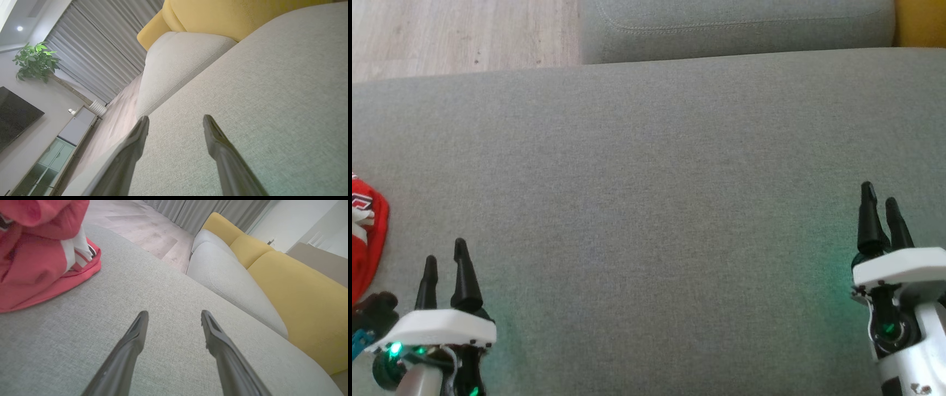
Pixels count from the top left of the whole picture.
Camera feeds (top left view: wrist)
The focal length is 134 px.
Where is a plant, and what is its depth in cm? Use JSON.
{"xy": [35, 61], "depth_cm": 241.8}
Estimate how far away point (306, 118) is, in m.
0.135
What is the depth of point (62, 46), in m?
3.125
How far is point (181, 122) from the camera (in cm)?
26.5
